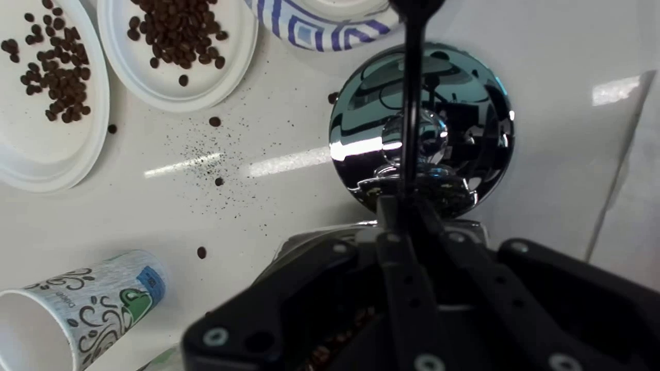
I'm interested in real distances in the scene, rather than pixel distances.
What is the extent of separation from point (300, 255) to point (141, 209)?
0.302m

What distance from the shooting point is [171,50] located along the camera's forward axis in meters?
0.314

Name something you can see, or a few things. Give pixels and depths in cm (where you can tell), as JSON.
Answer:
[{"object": "shiny round lid", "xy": [422, 128]}, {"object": "black ladle", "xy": [411, 103], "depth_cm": 14.4}]

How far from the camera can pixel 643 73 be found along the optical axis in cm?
23.0

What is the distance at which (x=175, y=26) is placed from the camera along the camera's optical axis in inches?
12.05

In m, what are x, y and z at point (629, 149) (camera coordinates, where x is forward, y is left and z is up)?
(0.241, -0.189, 0.024)

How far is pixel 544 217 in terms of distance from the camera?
0.266 metres

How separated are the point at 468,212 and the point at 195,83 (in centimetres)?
24.3

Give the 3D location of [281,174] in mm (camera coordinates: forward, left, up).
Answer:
(315, 43, 10)

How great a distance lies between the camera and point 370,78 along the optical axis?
26.3 centimetres

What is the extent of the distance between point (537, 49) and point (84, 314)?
37.0cm

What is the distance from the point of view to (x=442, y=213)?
10.49 inches

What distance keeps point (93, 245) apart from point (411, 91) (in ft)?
1.262

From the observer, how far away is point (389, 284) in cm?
9.5

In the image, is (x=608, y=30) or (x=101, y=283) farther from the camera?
(x=101, y=283)

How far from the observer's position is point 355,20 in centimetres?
25.5

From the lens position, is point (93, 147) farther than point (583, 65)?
Yes

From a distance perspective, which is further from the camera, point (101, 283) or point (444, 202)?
point (101, 283)
